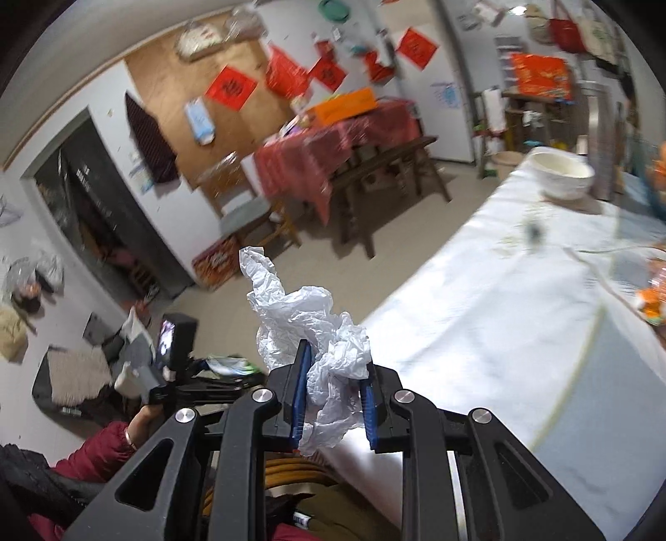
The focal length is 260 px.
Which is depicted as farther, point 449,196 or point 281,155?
point 449,196

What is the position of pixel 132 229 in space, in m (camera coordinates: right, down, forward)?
(-1.655, -0.444, 1.573)

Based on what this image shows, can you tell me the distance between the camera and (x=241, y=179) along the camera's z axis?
5.847 ft

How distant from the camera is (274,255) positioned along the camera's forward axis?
194.7 centimetres

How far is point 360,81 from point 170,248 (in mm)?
2395

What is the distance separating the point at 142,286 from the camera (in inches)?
91.94

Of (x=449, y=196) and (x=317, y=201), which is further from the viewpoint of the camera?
(x=449, y=196)

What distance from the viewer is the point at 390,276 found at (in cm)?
132.1

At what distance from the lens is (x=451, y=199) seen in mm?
1655

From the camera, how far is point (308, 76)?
170.2cm

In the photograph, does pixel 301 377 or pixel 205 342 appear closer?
pixel 301 377

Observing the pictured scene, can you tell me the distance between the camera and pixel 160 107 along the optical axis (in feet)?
3.91

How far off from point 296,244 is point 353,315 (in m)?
0.89

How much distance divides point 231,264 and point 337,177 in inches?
43.41

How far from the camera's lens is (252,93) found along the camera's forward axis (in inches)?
61.47

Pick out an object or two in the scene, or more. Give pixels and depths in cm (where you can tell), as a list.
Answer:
- crumpled white plastic bag [300,320]: 11.7 cm
- white bowl [561,172]
- white-clothed table [499,312]: 19.7 cm

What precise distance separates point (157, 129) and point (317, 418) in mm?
1958

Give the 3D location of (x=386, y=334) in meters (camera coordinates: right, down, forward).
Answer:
(0.047, 0.047, 0.228)
